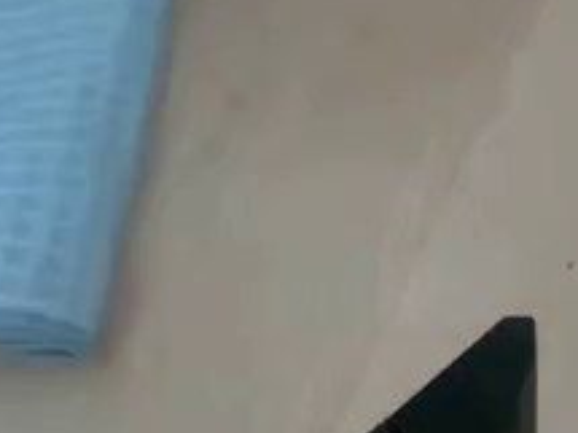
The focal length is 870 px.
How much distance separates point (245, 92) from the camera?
26.7cm

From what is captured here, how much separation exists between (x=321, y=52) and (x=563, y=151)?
0.260 ft

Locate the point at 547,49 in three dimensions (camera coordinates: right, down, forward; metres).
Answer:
(0.077, -0.051, 0.255)

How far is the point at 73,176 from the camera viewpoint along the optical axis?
0.265m

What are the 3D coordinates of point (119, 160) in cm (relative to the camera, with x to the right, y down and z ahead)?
(-4.5, -1.6, 26.5)

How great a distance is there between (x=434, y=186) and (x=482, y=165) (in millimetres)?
15

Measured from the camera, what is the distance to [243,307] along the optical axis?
0.787ft

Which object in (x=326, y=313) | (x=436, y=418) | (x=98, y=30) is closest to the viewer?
(x=436, y=418)

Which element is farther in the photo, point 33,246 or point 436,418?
point 33,246

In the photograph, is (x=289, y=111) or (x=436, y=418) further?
(x=289, y=111)

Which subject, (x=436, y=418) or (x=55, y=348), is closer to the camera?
(x=436, y=418)

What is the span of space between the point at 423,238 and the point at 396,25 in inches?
2.80

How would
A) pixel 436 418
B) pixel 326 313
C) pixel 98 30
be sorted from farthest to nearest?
pixel 98 30 → pixel 326 313 → pixel 436 418

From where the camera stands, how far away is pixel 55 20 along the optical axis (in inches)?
11.42

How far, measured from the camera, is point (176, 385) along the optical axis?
0.235 meters

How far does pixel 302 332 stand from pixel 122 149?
77 mm

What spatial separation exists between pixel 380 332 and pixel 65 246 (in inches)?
3.46

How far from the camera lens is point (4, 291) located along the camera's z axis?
0.250 metres

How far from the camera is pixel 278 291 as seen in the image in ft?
0.786

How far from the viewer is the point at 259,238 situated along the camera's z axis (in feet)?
0.811

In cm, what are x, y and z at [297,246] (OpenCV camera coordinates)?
(0.3, 0.8, 24.4)

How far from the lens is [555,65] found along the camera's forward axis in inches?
9.91

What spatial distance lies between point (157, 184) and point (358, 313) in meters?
0.069
